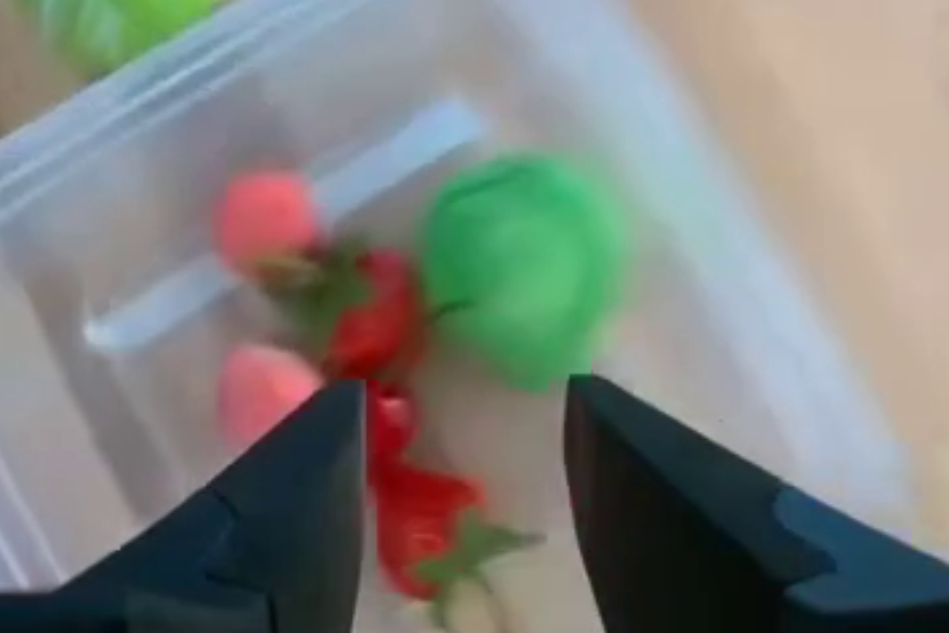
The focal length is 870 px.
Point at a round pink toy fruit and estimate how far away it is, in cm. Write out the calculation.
Pixel: (274, 380)
Endpoints: (222, 422), (290, 354)
Apparent size = sqrt((290 - 222)^2 + (422 - 354)^2) = 96 px
True size: about 2.4 cm
Distance = focal length * true size / apparent size = 870 * 2.4 / 96 = 21.8 cm
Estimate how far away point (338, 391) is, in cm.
10.0
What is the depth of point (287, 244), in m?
0.217
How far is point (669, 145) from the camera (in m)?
0.243
